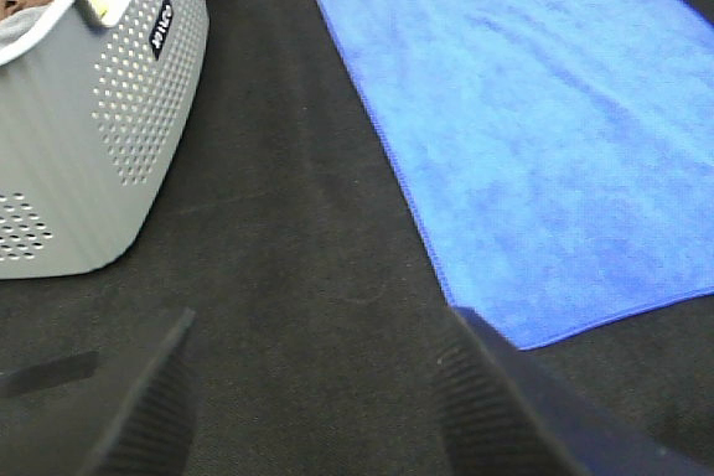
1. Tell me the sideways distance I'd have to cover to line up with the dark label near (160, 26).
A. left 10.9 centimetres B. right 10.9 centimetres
A
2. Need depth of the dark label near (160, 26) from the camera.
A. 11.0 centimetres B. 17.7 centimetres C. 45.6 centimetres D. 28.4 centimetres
C
